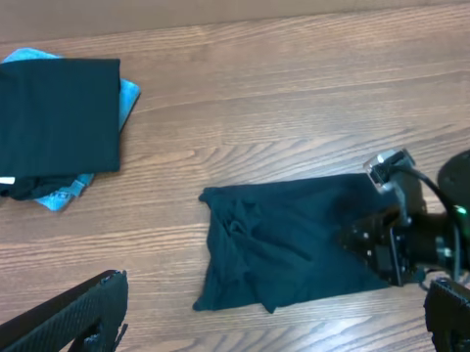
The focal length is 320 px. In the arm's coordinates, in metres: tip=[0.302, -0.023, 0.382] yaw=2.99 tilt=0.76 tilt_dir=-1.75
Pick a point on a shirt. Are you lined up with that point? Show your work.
Shirt: at (288, 243)
Spot straight below the gripper: (270, 280)
Gap right in the image ≈ 0.024 m
Gap up in the image ≈ 0.052 m
Image right, in the arm's axes = (cos(yaw), sin(yaw)) = (cos(2.99), sin(2.99)) = (-0.989, 0.151)
Image up, in the arm's axes = (-sin(yaw), cos(yaw)) = (-0.151, -0.989)
Move = gap right × image right + gap up × image up = 0.024 × (-0.989, 0.151) + 0.052 × (-0.151, -0.989) = (-0.032, -0.048) m
Target = tip + move = (0.302, -0.023) + (-0.032, -0.048) = (0.270, -0.071) m
Distance to move = √((-0.032)² + (-0.048)²) = 0.058 m
Lined up (within 0.02 m)? 0.058 ≥ 0.02, so no
